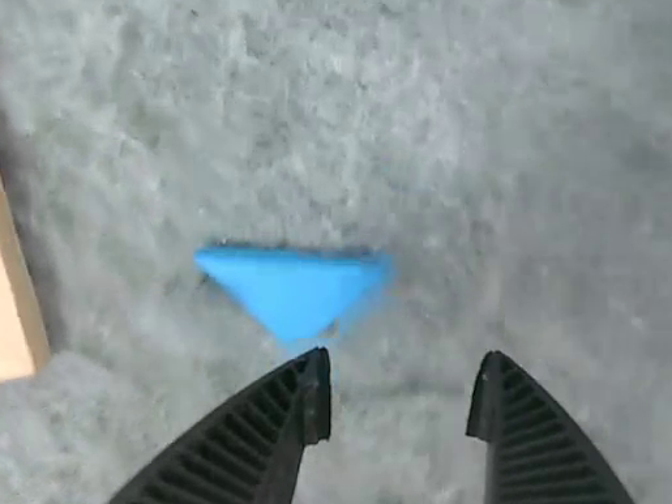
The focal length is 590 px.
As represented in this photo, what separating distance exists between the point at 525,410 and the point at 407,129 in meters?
0.074

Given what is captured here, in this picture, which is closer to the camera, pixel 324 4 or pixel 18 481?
pixel 324 4

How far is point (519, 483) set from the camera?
88mm

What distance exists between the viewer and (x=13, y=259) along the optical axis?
145 millimetres

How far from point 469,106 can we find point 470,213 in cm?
2.7

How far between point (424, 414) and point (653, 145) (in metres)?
0.094

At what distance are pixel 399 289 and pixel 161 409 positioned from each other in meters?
0.071

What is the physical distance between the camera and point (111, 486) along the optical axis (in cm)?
16.3

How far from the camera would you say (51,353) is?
15.4 cm

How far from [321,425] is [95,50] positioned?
9.9 cm

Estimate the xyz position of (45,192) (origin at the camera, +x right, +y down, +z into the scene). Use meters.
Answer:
(-0.069, -0.014, 0.146)

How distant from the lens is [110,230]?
0.148 meters

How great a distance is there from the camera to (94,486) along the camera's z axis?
16.3cm

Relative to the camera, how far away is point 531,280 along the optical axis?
0.506ft

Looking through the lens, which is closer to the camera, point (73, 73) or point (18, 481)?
point (73, 73)

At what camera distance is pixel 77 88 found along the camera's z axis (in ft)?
0.467

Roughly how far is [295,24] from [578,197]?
83mm

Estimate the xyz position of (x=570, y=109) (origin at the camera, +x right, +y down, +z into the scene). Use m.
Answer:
(0.060, -0.036, 0.148)

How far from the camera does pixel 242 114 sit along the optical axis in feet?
0.474

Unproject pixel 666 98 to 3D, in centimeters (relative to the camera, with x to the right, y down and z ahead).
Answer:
(8.5, -3.9, 14.8)
